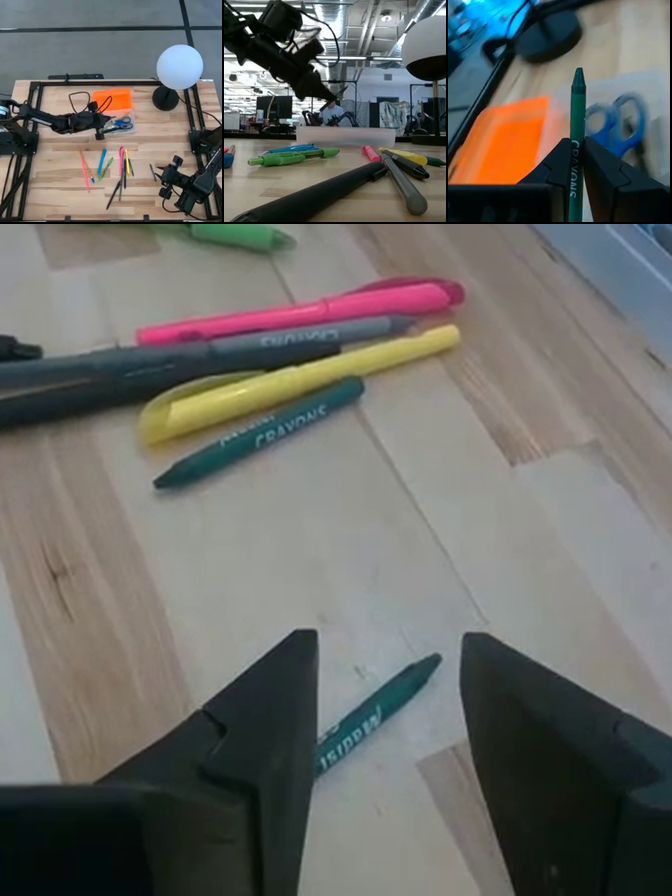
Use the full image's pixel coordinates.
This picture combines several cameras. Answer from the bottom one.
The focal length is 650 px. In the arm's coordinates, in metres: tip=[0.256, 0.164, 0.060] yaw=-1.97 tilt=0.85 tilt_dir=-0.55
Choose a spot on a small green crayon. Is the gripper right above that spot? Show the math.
Small green crayon: at (371, 717)
Spot straight below the gripper: (321, 746)
Offset right in the image ~ 0.013 m
Offset up in the image ~ 0.008 m
Image right, in the arm's axes = (cos(yaw), sin(yaw)) = (cos(-1.97), sin(-1.97)) = (-0.389, -0.921)
Image up, in the arm's axes = (-sin(yaw), cos(yaw)) = (0.921, -0.389)
Move = offset right * image right + offset up * image up = 0.013 * (-0.389, -0.921) + 0.008 * (0.921, -0.389) = (0.002, -0.015) m
Goal = tip + move = (0.256, 0.164) + (0.002, -0.015) = (0.258, 0.149) m
Distance to move = sqrt(0.002**2 + (-0.015)**2) = 0.015 m
Lined up (within 0.02 m)? 0.015 < 0.02, so yes
